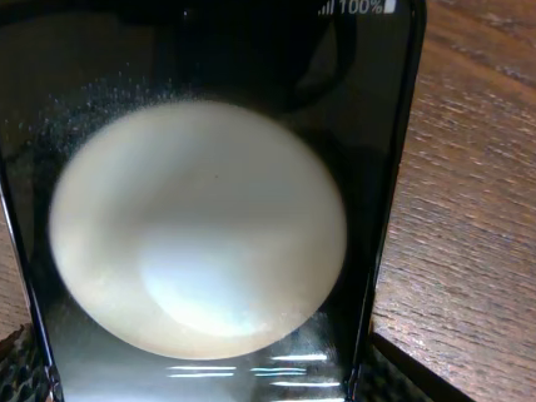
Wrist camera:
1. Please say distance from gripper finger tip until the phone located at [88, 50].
about 69 mm
